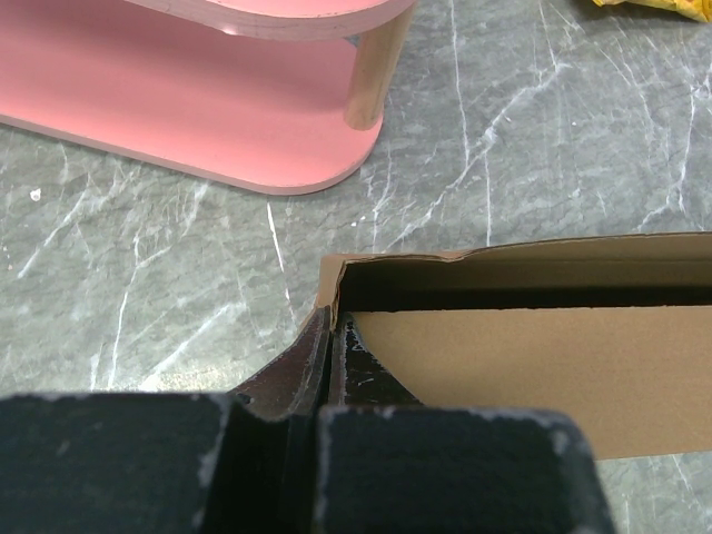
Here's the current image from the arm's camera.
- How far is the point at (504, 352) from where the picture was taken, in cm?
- 17.0 centimetres from the camera.
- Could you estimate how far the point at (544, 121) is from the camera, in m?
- Somewhere near 0.456 metres.
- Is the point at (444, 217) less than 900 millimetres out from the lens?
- Yep.
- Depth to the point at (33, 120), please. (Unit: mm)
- 335 millimetres or so.
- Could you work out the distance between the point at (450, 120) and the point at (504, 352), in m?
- Around 0.324 metres.
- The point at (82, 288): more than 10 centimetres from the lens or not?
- Yep.
